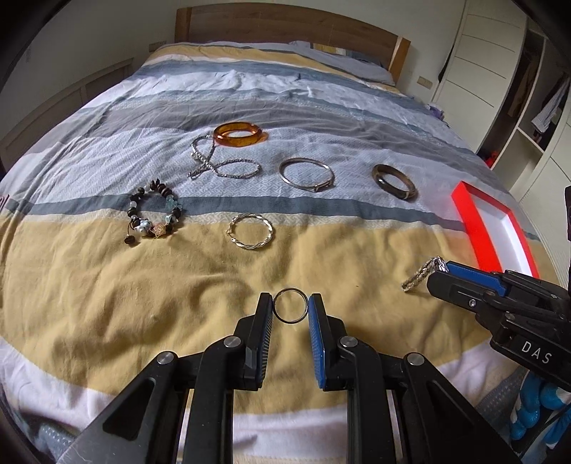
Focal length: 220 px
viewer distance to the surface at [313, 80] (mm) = 712
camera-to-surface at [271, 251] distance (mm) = 188
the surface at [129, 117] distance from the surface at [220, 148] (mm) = 287
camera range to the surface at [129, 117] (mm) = 316
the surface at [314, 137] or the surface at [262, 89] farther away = surface at [262, 89]
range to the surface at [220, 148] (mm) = 269
